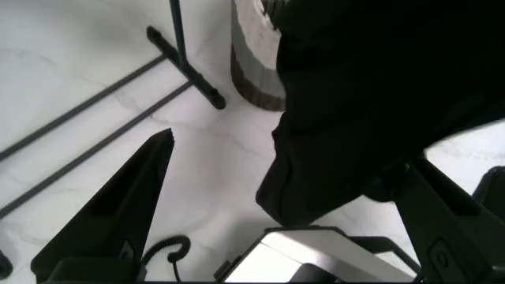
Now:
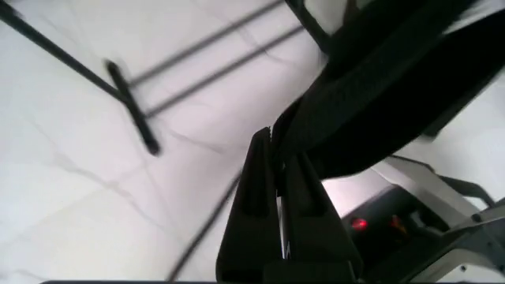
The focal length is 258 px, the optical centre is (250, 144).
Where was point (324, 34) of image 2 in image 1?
[213, 90]
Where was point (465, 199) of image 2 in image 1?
[378, 257]
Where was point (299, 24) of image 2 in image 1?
[186, 81]
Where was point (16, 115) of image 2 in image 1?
out of view
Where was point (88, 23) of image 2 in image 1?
out of view
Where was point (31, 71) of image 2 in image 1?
out of view
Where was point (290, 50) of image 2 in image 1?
[179, 110]
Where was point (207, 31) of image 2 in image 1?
[75, 98]
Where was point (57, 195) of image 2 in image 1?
out of view
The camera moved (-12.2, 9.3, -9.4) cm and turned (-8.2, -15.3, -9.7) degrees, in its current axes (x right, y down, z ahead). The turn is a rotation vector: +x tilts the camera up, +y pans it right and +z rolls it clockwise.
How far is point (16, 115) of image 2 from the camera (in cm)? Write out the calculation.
Same point in image 1: out of view, so can't triangulate
Depth ≈ 93.1 cm
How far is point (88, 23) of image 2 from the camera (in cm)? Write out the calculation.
Same point in image 1: out of view, so can't triangulate
Depth ≈ 100.4 cm
